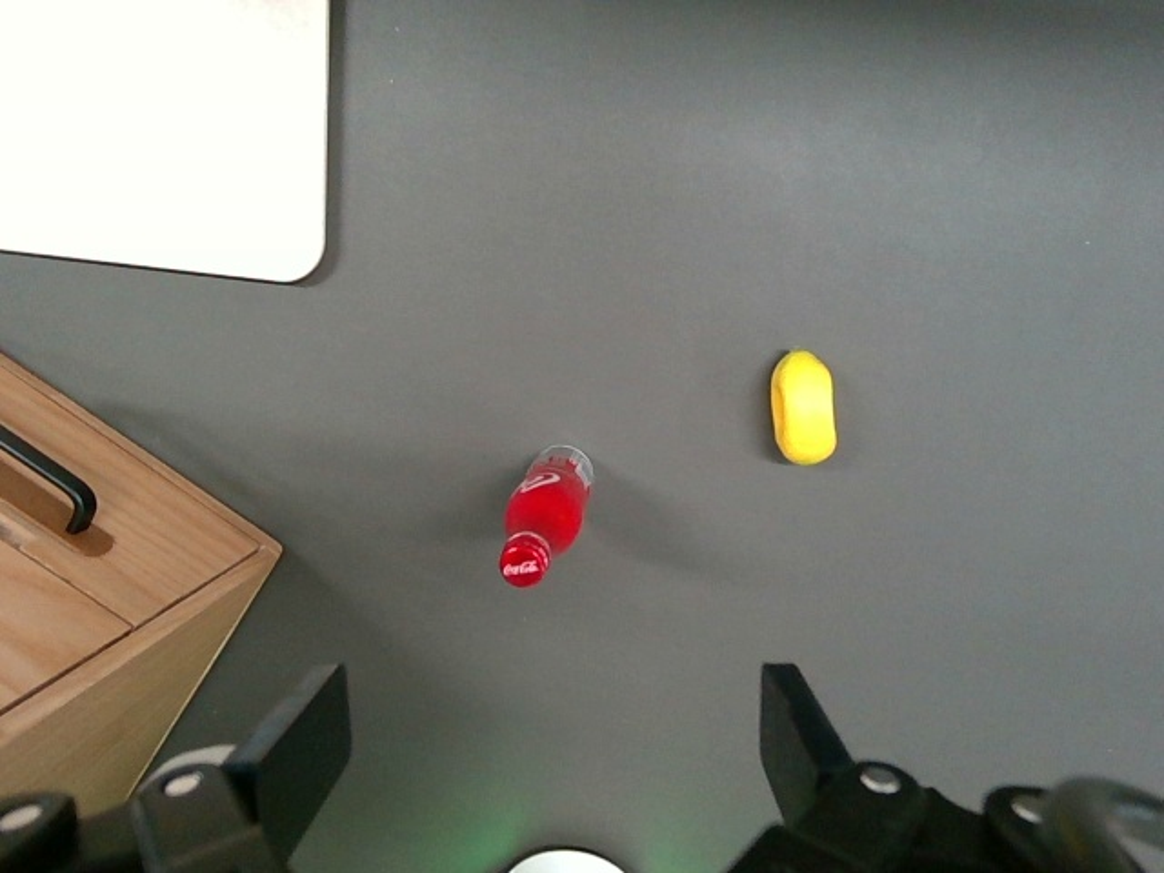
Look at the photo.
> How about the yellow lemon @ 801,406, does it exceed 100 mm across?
No.
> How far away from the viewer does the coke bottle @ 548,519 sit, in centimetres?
~44.2 cm.
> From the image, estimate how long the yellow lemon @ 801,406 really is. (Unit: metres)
~0.084 m.
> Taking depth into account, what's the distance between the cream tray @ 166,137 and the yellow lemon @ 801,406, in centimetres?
~52.5 cm.
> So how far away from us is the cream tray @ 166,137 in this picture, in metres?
~0.538 m.
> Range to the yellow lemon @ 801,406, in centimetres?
~50.2 cm.
